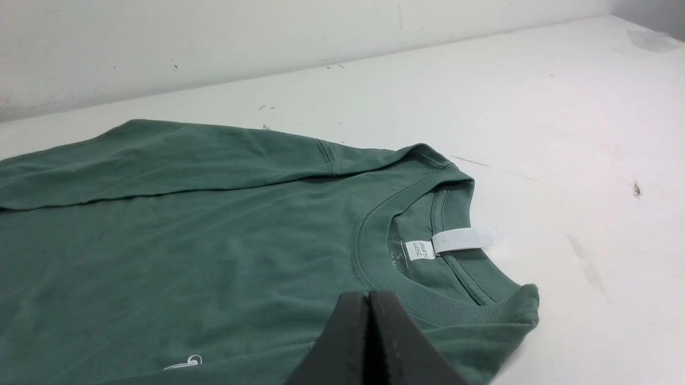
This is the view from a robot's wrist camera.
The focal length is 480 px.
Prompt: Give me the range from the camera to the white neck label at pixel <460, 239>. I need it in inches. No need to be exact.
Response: The depth is 14 in.

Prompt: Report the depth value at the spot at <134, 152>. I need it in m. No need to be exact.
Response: Approximately 0.53 m.

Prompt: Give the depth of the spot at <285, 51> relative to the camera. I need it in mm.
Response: Depth: 732 mm.

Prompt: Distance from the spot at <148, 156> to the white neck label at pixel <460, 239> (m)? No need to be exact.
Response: It's about 0.35 m.

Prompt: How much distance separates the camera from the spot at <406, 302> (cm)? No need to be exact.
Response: 32 cm.

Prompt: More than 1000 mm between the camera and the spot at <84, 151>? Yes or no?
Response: no

